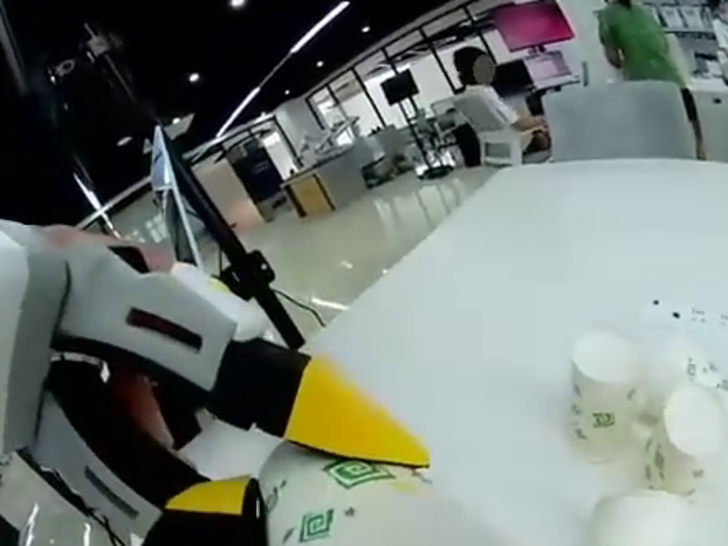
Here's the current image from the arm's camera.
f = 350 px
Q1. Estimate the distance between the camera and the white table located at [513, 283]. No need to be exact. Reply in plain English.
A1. 463 millimeters, roughly.

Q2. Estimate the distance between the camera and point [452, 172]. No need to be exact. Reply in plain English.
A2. 4008 millimeters, roughly.

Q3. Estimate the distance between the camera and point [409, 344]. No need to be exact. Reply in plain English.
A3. 446 millimeters, roughly.

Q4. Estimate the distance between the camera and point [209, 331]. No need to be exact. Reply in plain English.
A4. 85 millimeters, roughly.

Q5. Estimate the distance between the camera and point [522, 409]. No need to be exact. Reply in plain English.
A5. 283 millimeters, roughly.

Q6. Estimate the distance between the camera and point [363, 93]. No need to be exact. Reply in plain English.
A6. 5069 millimeters, roughly.

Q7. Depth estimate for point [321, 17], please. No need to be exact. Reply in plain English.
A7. Close to 3353 millimeters.

